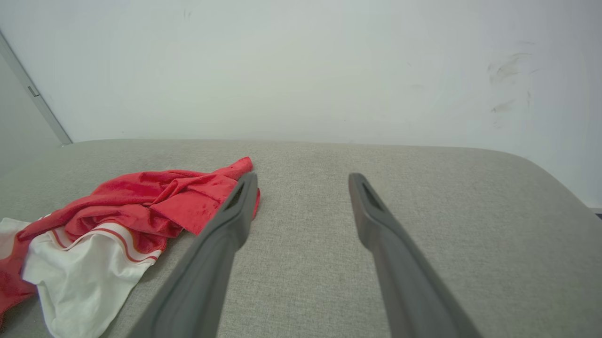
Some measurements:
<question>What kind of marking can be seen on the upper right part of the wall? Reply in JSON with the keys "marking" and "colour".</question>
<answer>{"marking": "faint scuffs or smudges", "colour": "greyish brown"}</answer>
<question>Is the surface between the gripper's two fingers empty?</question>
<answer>Yes, there is nothing lying on the surface between them.</answer>
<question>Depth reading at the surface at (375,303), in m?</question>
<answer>0.20</answer>
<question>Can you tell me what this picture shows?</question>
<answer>Two dark gripper fingers reach over a grey surface in front of a pale wall, with crumpled red and white fabric lying on the left.</answer>
